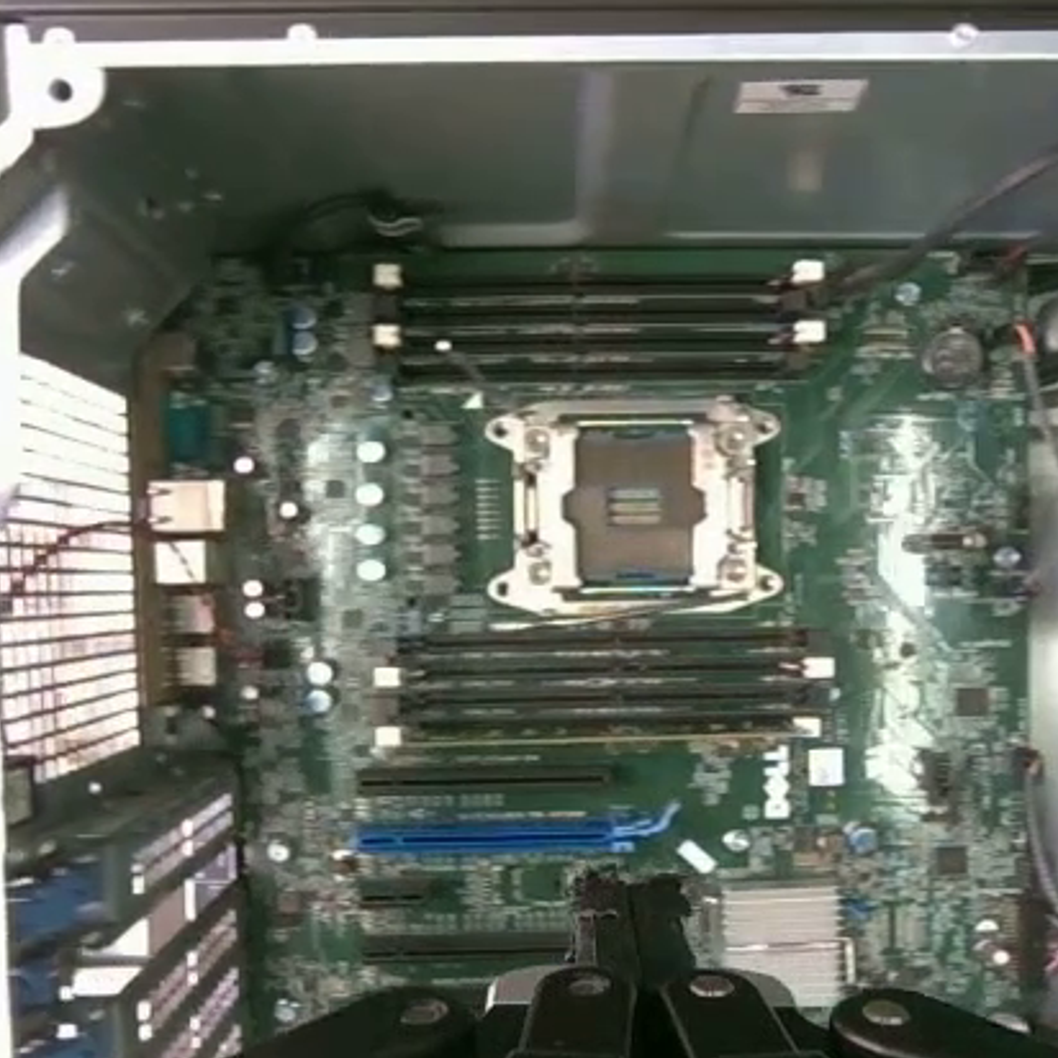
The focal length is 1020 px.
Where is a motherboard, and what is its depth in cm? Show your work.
Pixel: (612, 561)
Edge pixels: (168, 646), (1026, 625)
Apparent size = √((1026 - 168)² + (646 - 625)²) = 858 px
Physical size ≈ 30.2 cm
Depth = focal length · physical size / apparent size = 1020 · 30.2 / 858 = 35.9 cm
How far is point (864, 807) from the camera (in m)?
0.366
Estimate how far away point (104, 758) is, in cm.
29.6
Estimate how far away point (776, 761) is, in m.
0.365
